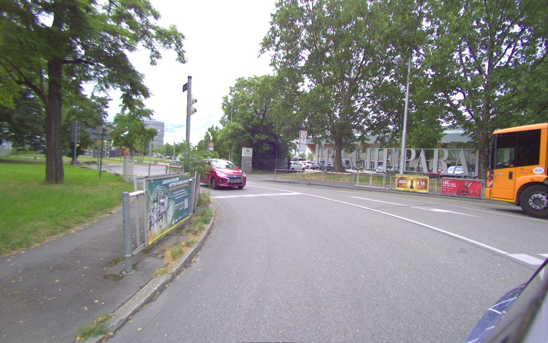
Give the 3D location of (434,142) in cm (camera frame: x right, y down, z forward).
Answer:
(2320, -353, 3997)

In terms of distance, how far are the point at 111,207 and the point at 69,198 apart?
1.01 meters

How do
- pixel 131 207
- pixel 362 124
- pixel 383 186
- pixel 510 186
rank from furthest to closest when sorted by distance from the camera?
pixel 362 124 → pixel 383 186 → pixel 510 186 → pixel 131 207

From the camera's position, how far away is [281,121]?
1026 inches

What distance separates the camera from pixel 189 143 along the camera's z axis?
7884 mm

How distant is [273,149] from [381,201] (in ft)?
99.1

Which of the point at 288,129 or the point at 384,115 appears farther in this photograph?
the point at 384,115

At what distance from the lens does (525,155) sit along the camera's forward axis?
30.7 ft

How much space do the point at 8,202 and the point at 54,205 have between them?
89 centimetres

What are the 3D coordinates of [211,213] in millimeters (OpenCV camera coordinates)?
(-1441, 1069, 6952)

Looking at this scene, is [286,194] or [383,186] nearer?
[286,194]

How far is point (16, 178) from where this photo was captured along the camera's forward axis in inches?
403

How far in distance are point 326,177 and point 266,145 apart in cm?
1349

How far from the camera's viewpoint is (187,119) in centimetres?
783

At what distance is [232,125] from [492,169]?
27937 mm

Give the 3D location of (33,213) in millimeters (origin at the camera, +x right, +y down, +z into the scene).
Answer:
(-4421, 816, 5289)

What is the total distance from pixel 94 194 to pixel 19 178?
499 centimetres

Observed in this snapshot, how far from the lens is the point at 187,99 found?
779cm

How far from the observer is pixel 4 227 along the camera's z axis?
4.48 meters

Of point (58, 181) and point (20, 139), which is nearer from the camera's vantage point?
point (58, 181)

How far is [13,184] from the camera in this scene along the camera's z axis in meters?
9.09

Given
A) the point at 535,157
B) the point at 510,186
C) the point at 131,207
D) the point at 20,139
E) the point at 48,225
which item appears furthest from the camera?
the point at 20,139

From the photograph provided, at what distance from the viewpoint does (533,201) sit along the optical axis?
8.88 metres
